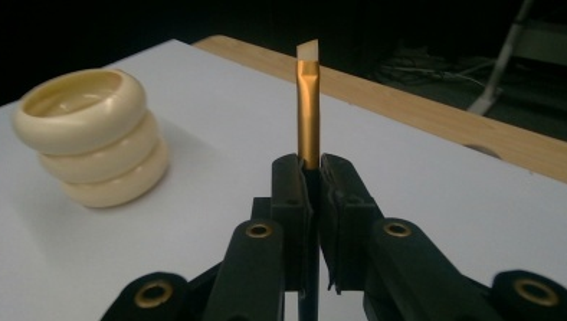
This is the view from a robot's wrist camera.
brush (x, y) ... [308, 102]
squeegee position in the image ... Not in the image.
